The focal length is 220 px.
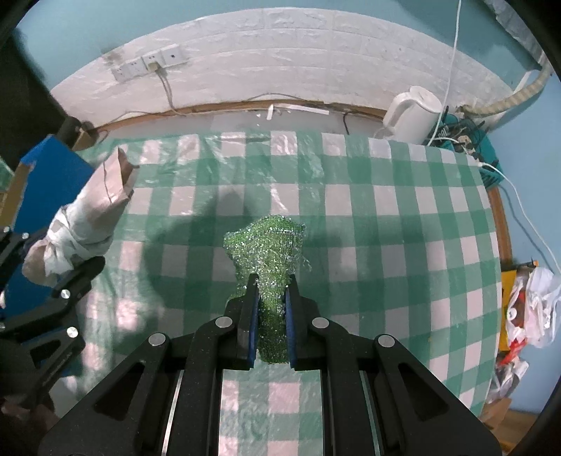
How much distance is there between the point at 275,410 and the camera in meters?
0.158

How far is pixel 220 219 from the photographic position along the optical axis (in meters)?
0.231

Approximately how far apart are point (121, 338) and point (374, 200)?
336mm

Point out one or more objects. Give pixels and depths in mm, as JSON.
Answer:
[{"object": "white kettle", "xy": [414, 114], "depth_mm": 479}]

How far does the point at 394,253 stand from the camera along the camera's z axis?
210mm

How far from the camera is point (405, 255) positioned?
20.8 centimetres

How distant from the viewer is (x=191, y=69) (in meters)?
0.590

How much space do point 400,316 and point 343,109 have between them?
791 millimetres

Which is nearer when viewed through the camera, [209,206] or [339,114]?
[209,206]

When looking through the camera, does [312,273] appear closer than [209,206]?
Yes

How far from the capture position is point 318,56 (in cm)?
52.6

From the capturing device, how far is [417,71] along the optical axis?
0.467 metres

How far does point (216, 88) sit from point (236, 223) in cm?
71.7

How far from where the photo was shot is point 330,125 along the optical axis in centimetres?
72.4

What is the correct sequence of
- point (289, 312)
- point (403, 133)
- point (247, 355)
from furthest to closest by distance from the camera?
point (403, 133) → point (289, 312) → point (247, 355)

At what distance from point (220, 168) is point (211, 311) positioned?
0.159 metres

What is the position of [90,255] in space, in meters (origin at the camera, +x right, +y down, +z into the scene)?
(-0.131, 0.021, 0.115)

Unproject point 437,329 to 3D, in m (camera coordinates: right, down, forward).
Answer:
(0.190, 0.117, 0.172)
